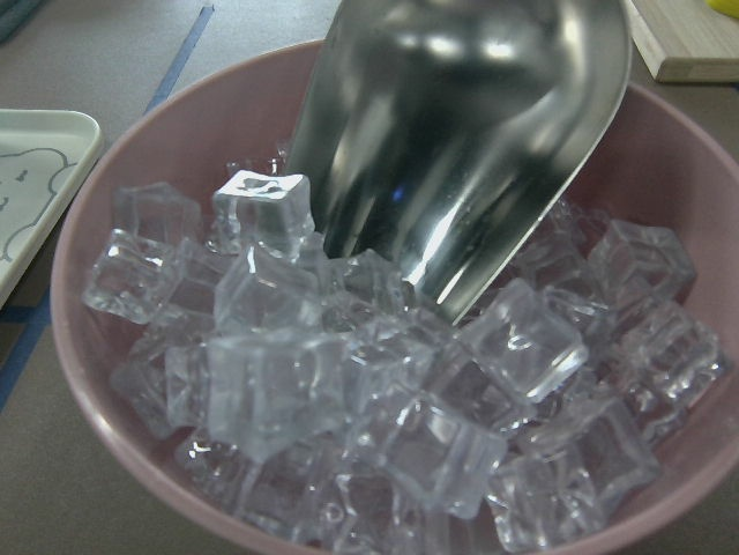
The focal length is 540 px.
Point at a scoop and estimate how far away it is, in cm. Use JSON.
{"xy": [453, 115], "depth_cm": 17.1}
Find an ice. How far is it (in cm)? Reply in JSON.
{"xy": [155, 213], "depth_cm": 18.1}
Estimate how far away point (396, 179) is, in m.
0.177
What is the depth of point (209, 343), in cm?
11.3
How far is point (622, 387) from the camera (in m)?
0.156
